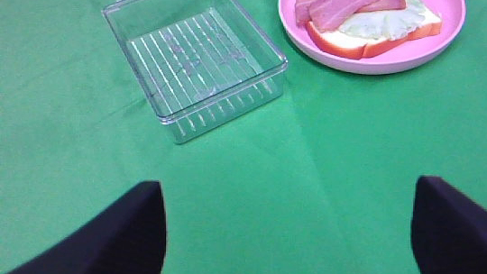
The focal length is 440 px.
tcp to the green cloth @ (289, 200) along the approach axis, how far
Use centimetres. 22.7
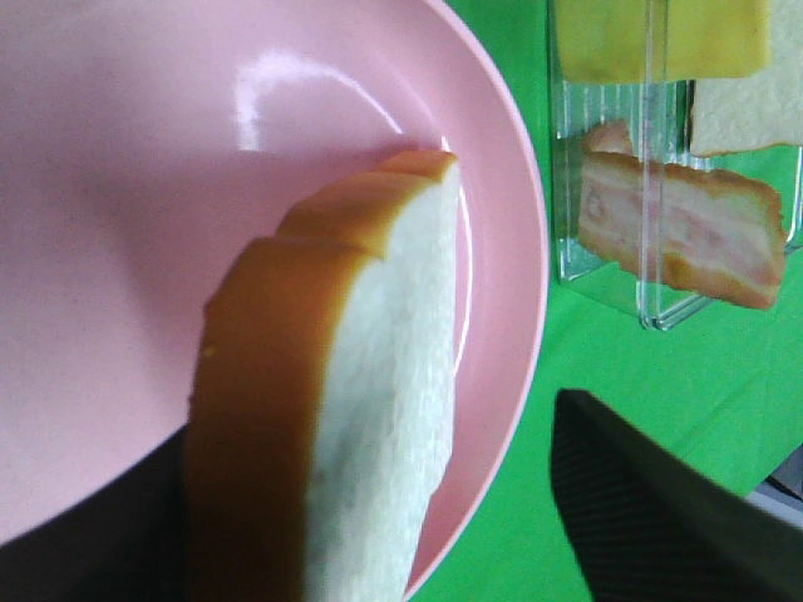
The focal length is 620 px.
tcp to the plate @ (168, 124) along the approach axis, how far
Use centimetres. 5.3
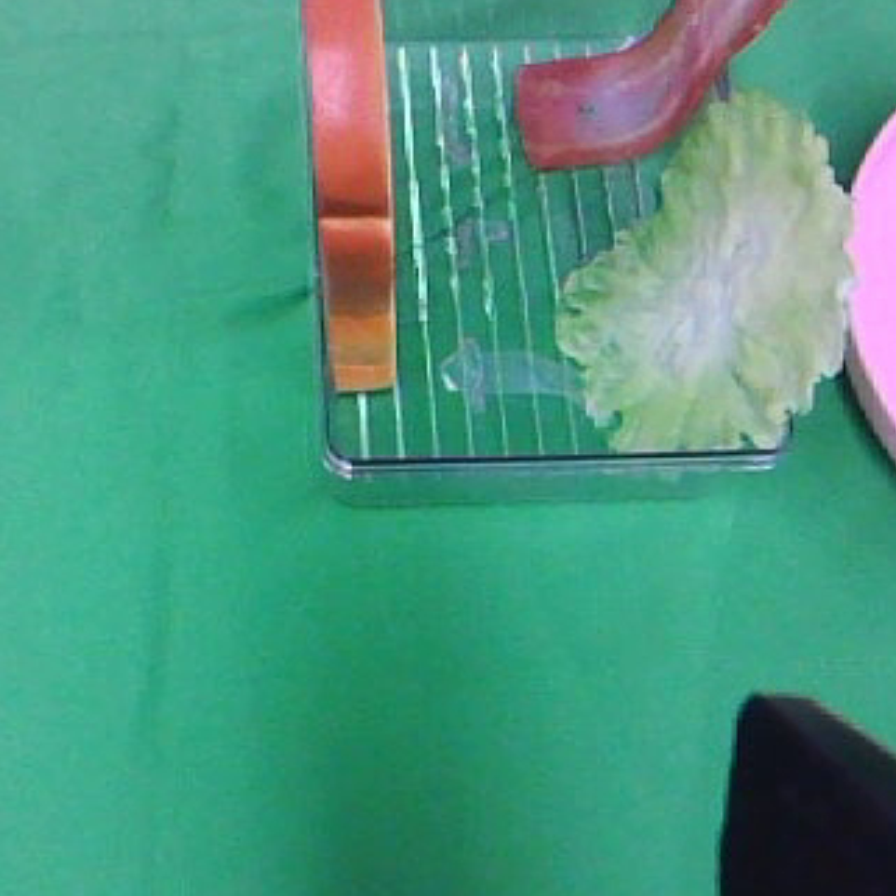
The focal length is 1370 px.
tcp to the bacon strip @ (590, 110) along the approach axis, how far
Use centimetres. 38.5
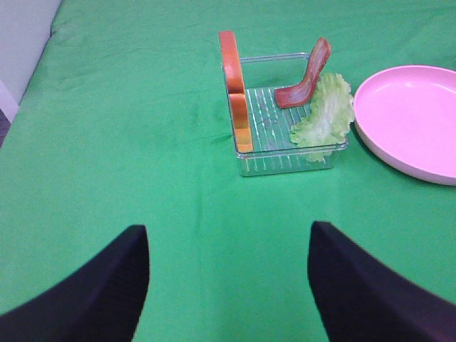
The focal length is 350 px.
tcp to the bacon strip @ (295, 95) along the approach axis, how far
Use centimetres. 42.9
